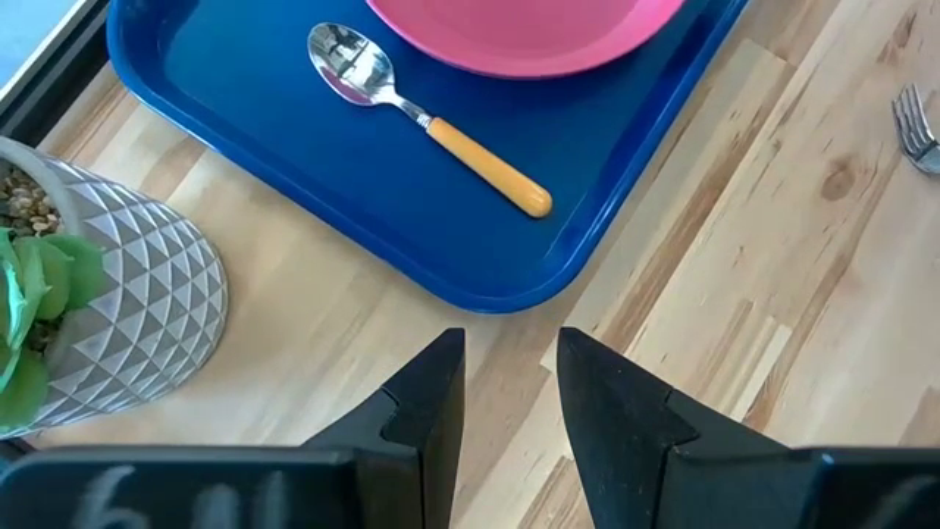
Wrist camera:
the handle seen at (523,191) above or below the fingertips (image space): above
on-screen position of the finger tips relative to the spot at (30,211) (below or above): below
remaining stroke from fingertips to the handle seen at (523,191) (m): 0.216
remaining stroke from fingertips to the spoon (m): 0.247
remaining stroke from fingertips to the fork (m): 0.265
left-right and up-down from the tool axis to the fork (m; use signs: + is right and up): (0.304, 0.048)
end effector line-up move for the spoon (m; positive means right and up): (-0.093, 0.079)
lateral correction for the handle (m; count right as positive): 0.022
